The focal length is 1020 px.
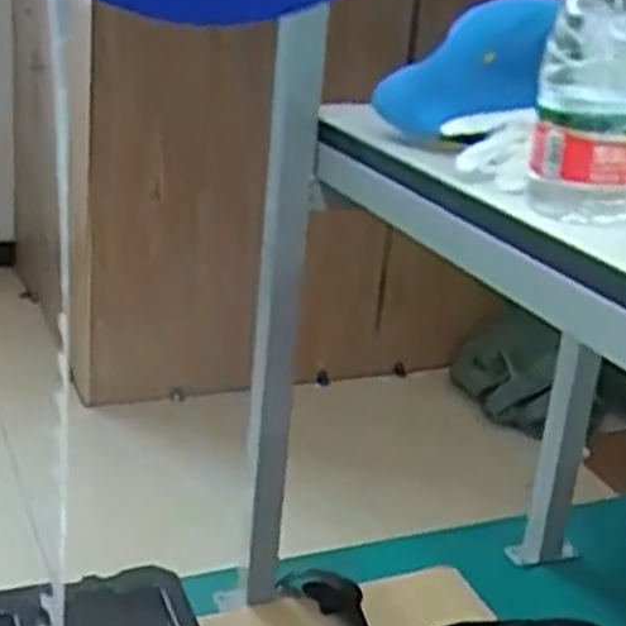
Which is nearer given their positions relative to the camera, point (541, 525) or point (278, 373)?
point (278, 373)

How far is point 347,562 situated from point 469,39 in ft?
1.982

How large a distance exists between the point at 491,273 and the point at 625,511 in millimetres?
480

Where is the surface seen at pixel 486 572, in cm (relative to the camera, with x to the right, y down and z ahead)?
(18.2, 27.3, 108.2)

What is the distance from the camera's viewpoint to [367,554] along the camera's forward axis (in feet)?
3.547

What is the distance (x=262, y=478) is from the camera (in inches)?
36.97

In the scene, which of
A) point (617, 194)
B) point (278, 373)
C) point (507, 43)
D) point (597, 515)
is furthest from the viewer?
point (597, 515)

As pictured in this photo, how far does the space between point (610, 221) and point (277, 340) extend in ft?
1.240

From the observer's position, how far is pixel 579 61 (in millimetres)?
530

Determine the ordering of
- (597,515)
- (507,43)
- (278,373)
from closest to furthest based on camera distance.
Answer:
(507,43) < (278,373) < (597,515)

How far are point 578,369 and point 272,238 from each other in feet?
1.080

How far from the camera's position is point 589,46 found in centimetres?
52.7

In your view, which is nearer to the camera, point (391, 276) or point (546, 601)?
point (546, 601)

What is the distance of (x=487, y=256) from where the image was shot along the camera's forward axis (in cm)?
79.1

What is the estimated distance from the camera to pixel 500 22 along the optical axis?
2.166 feet

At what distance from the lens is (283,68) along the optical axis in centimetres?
78.9

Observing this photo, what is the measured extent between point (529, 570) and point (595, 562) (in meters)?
0.078

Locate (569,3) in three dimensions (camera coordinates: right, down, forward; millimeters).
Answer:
(132, -159, 524)

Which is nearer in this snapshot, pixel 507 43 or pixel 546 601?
pixel 507 43

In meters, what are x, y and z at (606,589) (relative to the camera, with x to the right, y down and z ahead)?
(0.311, 0.294, 1.096)

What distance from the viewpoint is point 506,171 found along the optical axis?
63.1 centimetres

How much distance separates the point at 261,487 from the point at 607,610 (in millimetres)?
410

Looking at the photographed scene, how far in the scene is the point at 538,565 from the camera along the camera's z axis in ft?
3.575
